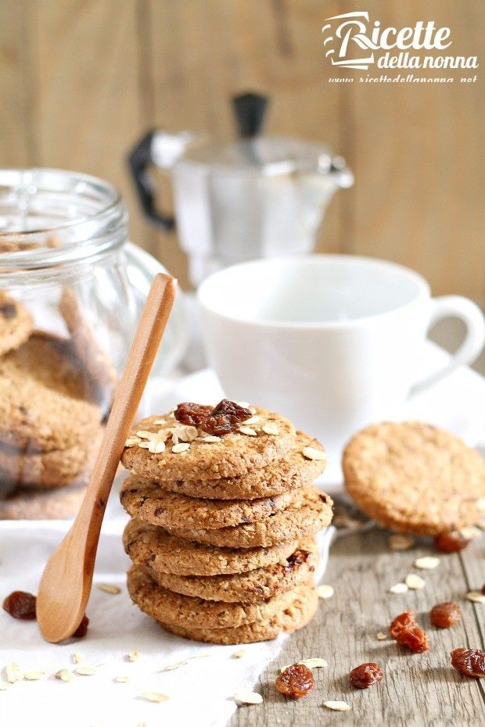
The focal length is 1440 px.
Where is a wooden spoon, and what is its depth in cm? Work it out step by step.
Location: (87, 524)
Edge pixels: (49, 639), (168, 277)
Span in pixels = √((168 - 49)² + (639 - 277)²) = 381 px
Real span ≈ 13.6 cm
Distance = focal length · real span / span in pixels = 1440 · 13.6 / 381 = 51.4 cm
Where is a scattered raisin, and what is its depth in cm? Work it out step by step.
Location: (409, 632)
Edge pixels: (396, 617), (424, 650)
Span in pixels = √((424 - 396)² + (650 - 617)²) = 43 px
Real span ≈ 1.6 cm
Distance = focal length · real span / span in pixels = 1440 · 1.6 / 43 = 53.6 cm
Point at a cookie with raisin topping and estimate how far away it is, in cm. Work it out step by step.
Location: (204, 449)
Edge pixels: (121, 456), (293, 441)
Span in pixels = √((293 - 121)² + (456 - 441)²) = 173 px
Real span ≈ 6.0 cm
Distance = focal length · real span / span in pixels = 1440 · 6.0 / 173 = 49.9 cm
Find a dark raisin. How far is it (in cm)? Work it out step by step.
Location: (225, 418)
Edge pixels: (203, 429), (248, 409)
Span in pixels = √((248 - 203)² + (429 - 409)²) = 49 px
Real span ≈ 1.7 cm
Distance = focal length · real span / span in pixels = 1440 · 1.7 / 49 = 50.0 cm
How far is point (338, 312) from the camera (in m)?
0.677
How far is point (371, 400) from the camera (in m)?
0.624
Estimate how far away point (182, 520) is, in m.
0.487
